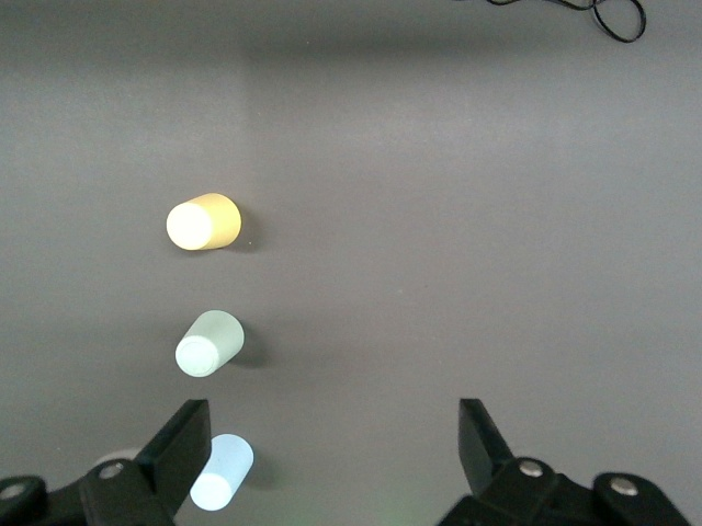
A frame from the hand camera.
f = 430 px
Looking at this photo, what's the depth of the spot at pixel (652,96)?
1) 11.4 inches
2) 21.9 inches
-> 2
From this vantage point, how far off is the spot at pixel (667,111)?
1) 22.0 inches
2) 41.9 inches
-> 1
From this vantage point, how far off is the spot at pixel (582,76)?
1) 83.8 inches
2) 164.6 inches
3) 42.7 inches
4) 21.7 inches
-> 4
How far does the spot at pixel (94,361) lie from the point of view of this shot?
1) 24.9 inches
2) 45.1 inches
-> 1
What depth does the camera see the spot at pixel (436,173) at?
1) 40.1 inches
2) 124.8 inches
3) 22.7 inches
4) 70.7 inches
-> 3
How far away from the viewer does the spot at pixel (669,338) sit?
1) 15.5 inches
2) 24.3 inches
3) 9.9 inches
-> 2
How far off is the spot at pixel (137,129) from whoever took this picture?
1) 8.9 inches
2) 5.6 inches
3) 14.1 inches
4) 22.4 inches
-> 4
